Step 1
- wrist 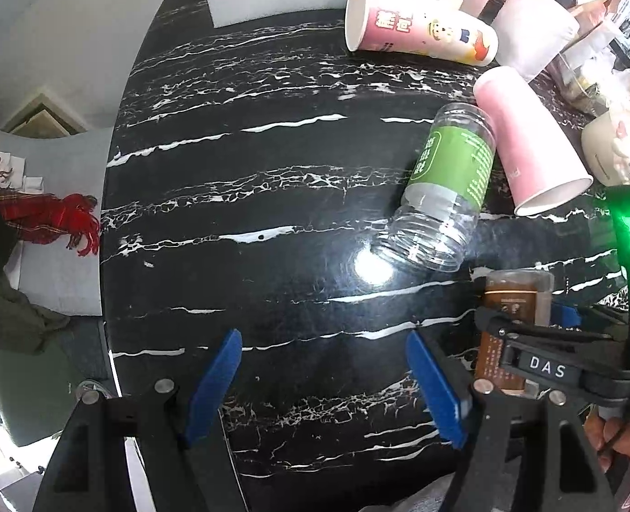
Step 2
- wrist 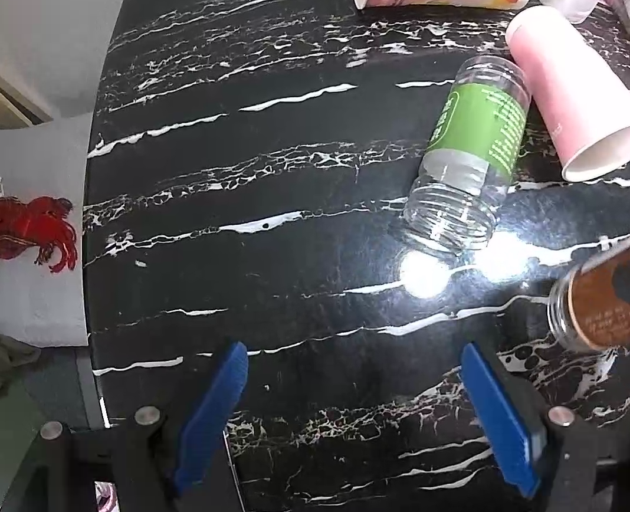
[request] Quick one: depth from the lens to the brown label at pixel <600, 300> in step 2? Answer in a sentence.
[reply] I'd say 15.0 cm.
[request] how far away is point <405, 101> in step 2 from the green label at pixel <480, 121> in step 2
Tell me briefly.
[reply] 8.6 cm
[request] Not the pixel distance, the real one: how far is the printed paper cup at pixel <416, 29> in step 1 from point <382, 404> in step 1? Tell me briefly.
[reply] Best guess: 33.9 cm.
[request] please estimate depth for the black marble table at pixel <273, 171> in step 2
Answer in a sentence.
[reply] It's roughly 26.0 cm from the lens.
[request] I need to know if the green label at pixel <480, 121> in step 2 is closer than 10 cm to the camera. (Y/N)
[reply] N
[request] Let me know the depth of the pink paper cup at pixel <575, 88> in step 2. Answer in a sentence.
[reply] The pink paper cup at pixel <575, 88> in step 2 sits about 18.1 cm away.
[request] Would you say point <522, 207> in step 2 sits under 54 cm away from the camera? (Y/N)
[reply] Y
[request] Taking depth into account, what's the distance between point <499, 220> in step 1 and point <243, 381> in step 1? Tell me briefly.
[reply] Somewhere around 26.8 cm.
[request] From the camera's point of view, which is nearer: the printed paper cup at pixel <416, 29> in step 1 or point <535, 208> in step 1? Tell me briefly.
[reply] Closer: the printed paper cup at pixel <416, 29> in step 1
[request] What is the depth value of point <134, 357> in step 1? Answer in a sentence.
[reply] It's about 20.1 cm away.
